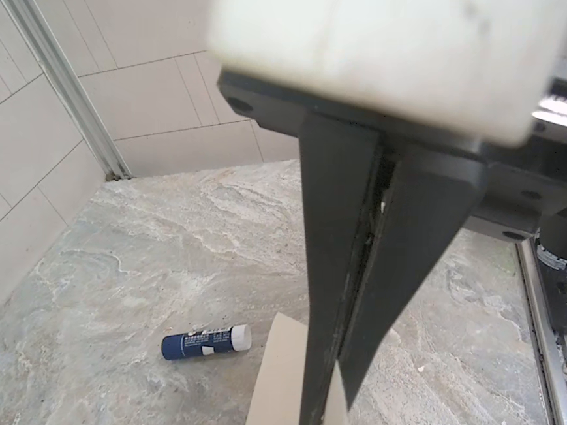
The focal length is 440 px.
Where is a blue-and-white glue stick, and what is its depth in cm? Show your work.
Pixel: (190, 345)
Endpoints: (162, 349), (250, 336)
Size in pixels = √((250 - 162)² + (349 - 336)²) = 89 px
Actual size ≈ 10.1 cm
Depth = focal length × actual size / size in pixels = 440 × 10.1 / 89 = 49.9 cm
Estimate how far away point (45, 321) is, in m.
0.60
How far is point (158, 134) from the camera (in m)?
0.85
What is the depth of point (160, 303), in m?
0.57
